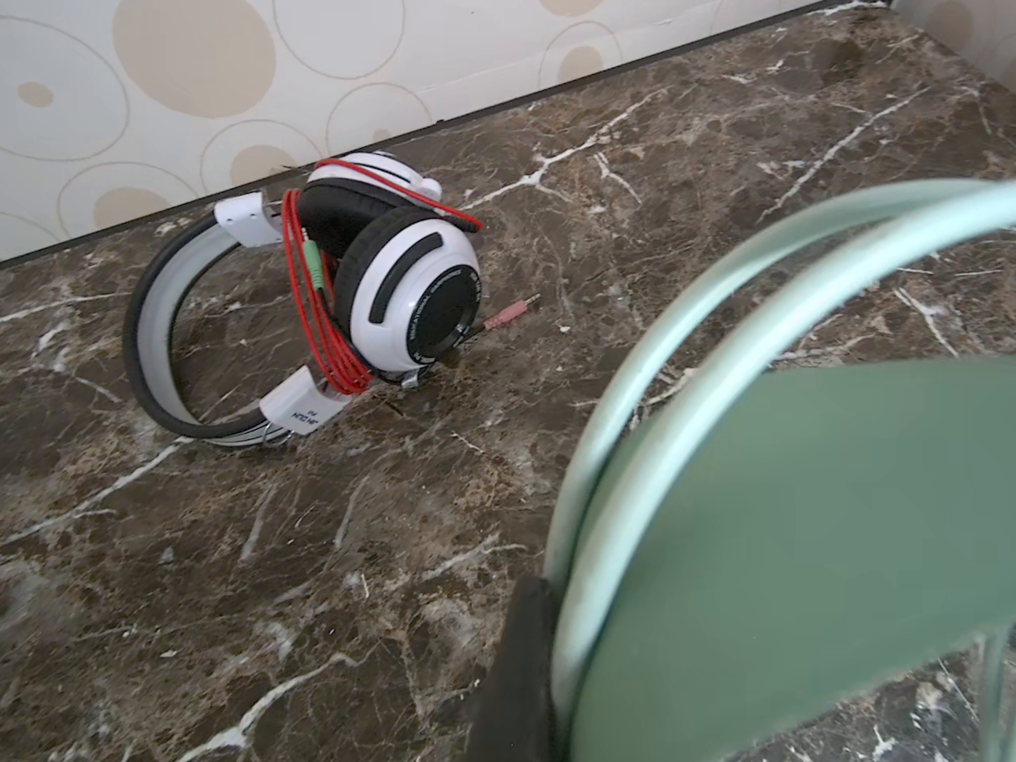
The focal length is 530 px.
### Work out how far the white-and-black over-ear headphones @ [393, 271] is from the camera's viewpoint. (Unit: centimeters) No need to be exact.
30 cm

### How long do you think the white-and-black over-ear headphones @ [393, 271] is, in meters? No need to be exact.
0.23 m

